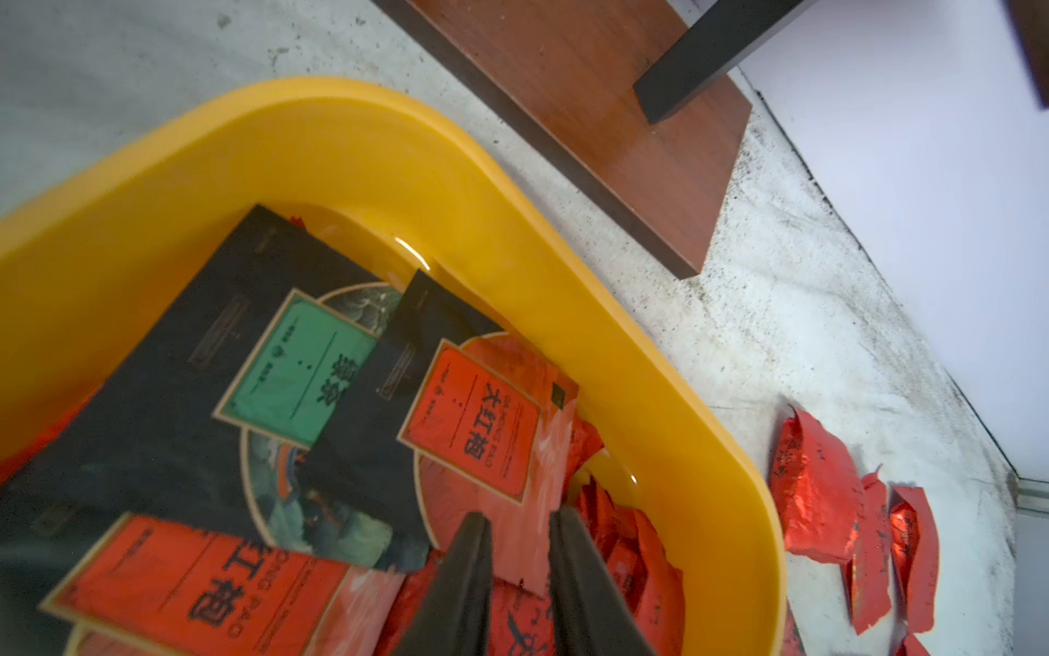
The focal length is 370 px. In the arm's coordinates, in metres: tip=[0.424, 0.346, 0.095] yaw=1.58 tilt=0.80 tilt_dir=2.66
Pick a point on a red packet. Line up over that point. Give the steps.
Red packet: at (814, 481)
Going straight down, the gripper lands at: (479, 503)
Offset right in the image ≈ 0.233 m
Offset up in the image ≈ -0.011 m, ignoring height (the point only appears above the landing spot because of the viewpoint)
Image right, in the arm's axes = (cos(yaw), sin(yaw)) = (cos(1.58), sin(1.58)) = (-0.009, 1.000)
Image up, in the arm's axes = (-sin(yaw), cos(yaw)) = (-1.000, -0.009)
Move = offset right · image right + offset up · image up = 0.233 · (-0.009, 1.000) + (-0.011) · (-1.000, -0.009) = (0.009, 0.233) m
Goal = tip + move = (0.424, 0.346) + (0.009, 0.233) = (0.433, 0.579) m
Distance to move = √(0.009² + 0.233²) = 0.233 m
Lined up already (within 0.02 m)? 0.233 ≥ 0.02, so no
